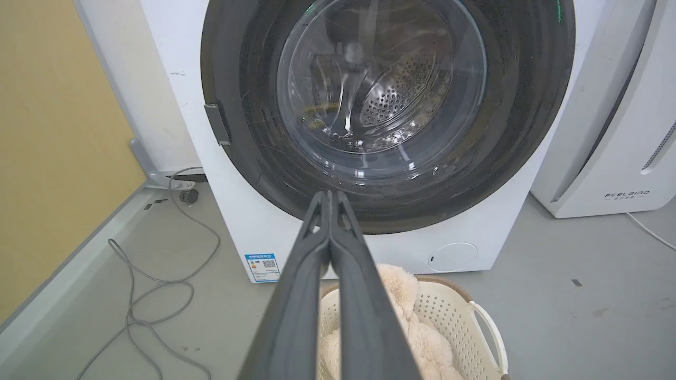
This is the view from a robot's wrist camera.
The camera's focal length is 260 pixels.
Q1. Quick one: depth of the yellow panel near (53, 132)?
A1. Maybe 68.2cm.

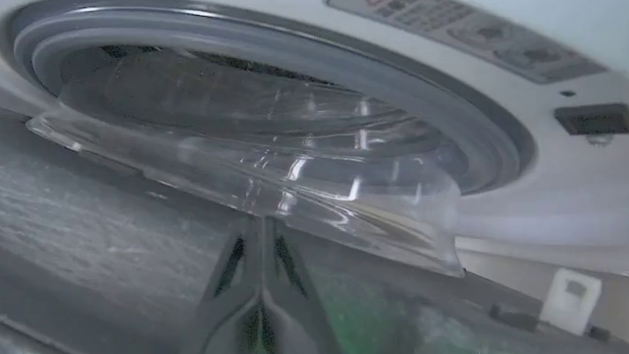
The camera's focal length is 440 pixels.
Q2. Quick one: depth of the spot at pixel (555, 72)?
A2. Maybe 14.3cm.

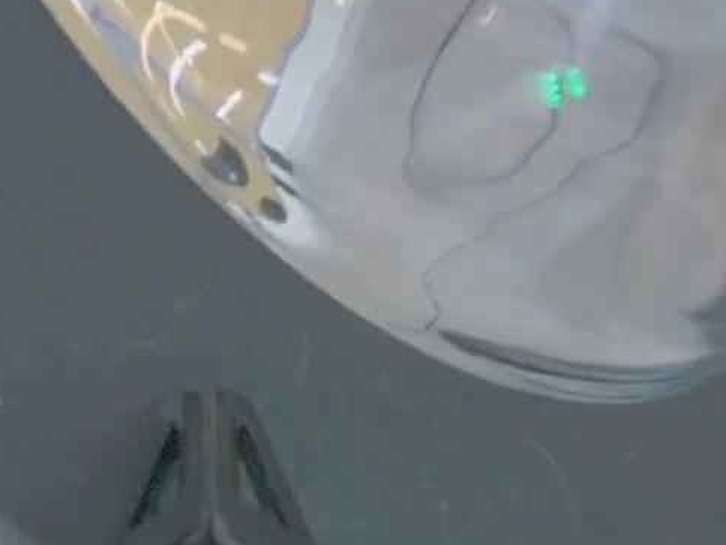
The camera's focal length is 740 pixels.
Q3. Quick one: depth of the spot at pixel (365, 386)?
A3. Maybe 12.9cm.

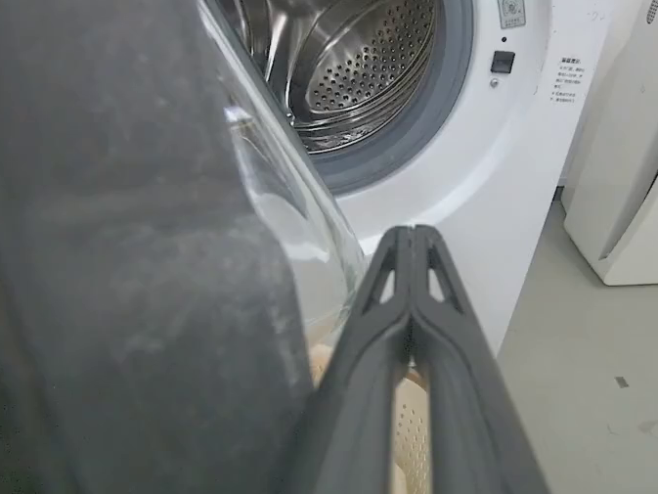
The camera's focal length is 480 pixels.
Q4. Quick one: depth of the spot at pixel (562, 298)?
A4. Maybe 86.7cm.

